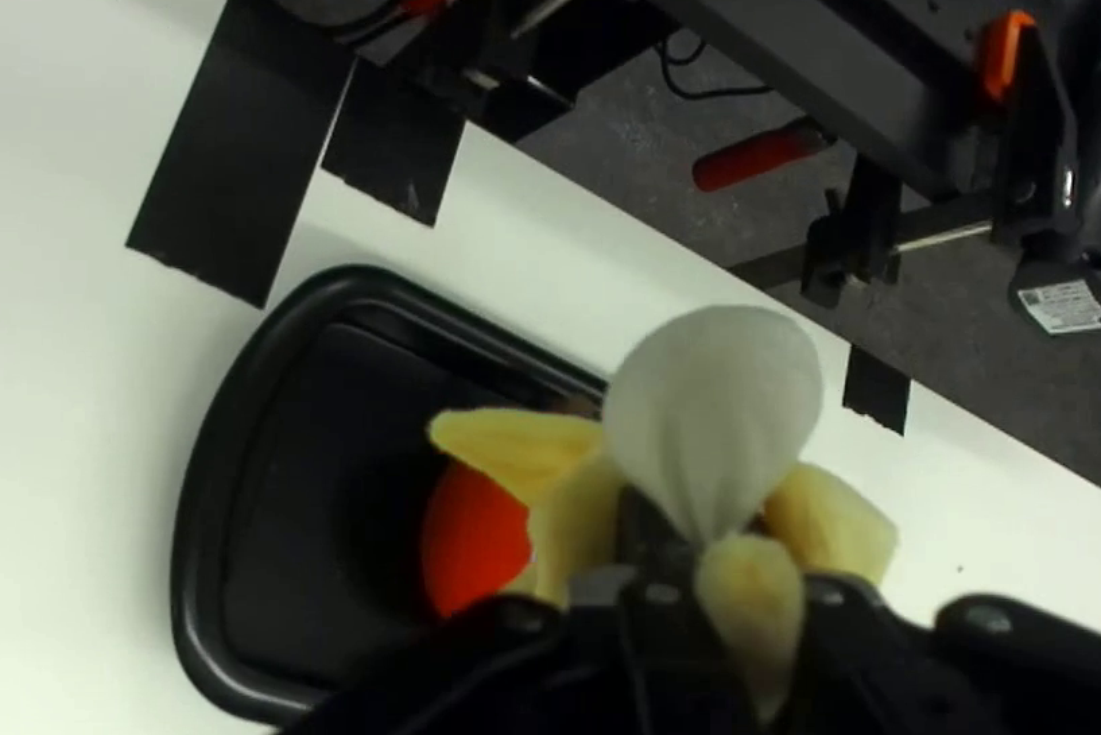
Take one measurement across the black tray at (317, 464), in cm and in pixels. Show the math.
Physical span ~ 15.6 cm
Opposite edges: (191, 678), (468, 311)
Apparent span = sqrt((468 - 191)**2 + (678 - 311)**2) = 460 px
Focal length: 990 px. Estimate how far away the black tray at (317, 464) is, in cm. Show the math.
Distance = focal length * physical span / apparent span = 990 * 15.6 / 460 = 33.6 cm
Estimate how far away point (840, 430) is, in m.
0.493
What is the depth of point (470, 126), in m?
0.391
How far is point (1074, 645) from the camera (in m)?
0.115
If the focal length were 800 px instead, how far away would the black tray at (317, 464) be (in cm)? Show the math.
Distance = focal length * physical span / apparent span = 800 * 15.6 / 460 = 27.1 cm
